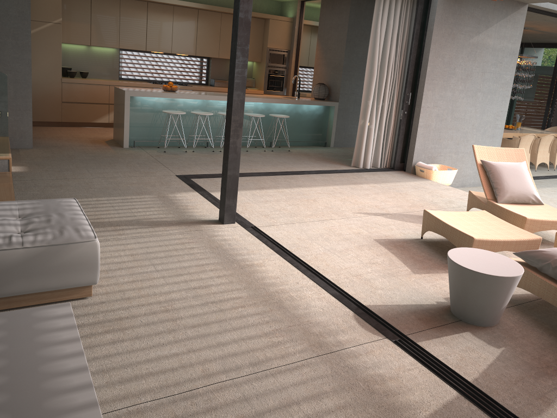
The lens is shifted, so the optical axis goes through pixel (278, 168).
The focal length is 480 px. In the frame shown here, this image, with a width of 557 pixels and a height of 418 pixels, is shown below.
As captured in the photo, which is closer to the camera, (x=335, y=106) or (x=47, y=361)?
(x=47, y=361)

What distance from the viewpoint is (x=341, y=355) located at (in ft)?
8.63

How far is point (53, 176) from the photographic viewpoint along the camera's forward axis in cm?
563

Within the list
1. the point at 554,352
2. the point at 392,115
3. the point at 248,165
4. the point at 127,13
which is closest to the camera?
the point at 554,352

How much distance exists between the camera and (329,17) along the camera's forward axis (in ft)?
31.7

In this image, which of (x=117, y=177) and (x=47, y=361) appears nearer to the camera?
(x=47, y=361)

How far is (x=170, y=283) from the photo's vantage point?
3.26 metres

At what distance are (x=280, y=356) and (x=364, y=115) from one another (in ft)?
18.4

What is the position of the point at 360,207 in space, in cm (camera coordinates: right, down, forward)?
(97, 45, 563)

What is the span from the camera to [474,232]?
418 cm

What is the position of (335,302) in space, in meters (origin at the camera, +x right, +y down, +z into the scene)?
(0.38, 0.90, 3.21)

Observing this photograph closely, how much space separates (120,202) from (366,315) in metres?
2.88

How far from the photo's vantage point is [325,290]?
11.1ft

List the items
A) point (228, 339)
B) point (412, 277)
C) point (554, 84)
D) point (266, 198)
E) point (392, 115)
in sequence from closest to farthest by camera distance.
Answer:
point (228, 339), point (412, 277), point (266, 198), point (392, 115), point (554, 84)

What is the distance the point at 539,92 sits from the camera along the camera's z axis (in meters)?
15.2

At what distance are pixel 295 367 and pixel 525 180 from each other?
4087 mm

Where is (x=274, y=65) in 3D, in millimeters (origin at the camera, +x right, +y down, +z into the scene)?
(-92, -2347, 10898)

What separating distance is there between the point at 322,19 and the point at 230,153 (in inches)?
251

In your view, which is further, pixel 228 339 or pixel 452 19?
pixel 452 19

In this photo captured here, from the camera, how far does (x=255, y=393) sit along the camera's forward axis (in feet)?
7.42

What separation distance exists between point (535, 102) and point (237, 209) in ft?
44.8

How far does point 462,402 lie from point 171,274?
200 centimetres

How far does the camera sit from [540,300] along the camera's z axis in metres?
3.59
